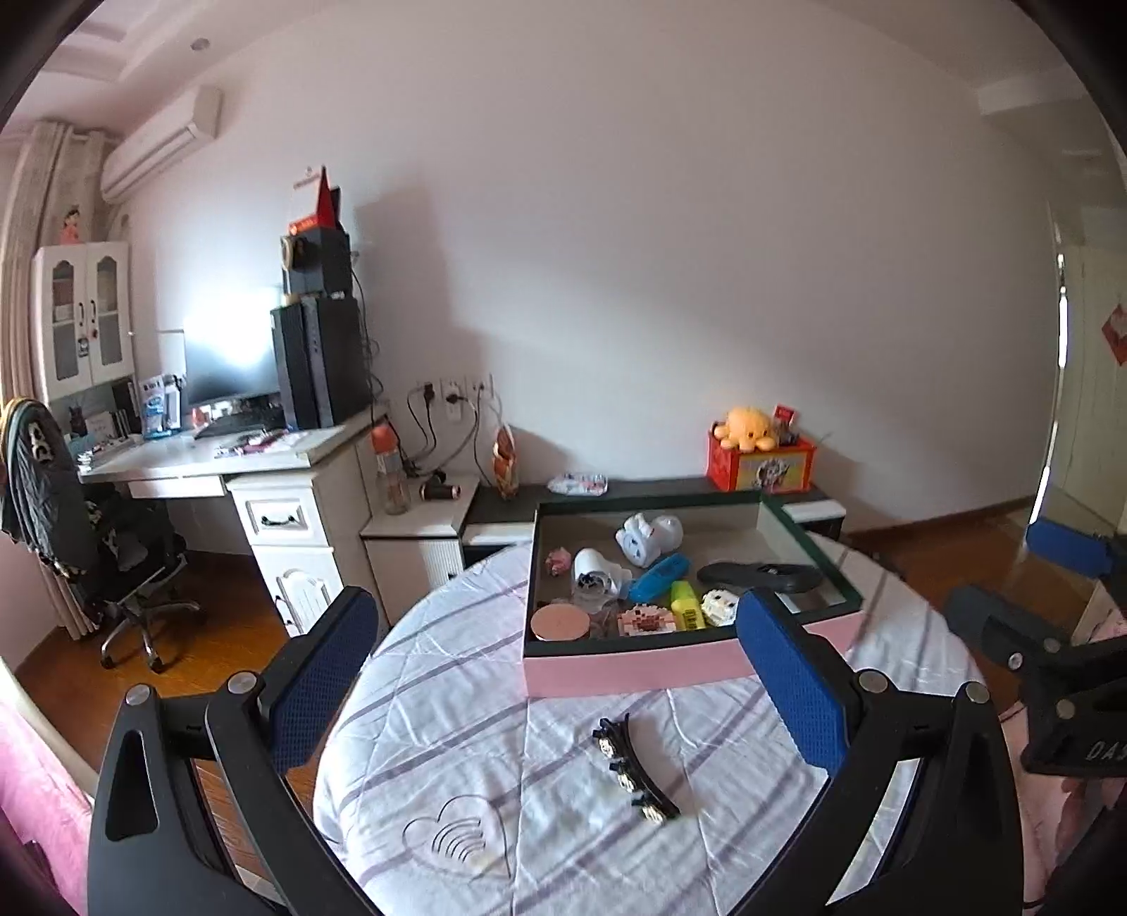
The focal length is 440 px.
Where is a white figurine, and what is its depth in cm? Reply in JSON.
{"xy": [649, 537], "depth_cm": 44.0}
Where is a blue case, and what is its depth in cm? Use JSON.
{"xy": [658, 577], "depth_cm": 38.7}
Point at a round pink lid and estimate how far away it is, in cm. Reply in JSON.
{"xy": [559, 623], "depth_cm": 30.6}
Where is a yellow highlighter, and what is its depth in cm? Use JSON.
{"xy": [685, 604], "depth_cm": 36.3}
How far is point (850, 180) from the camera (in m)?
1.112
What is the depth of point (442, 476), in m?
1.410
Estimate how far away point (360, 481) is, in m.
1.164
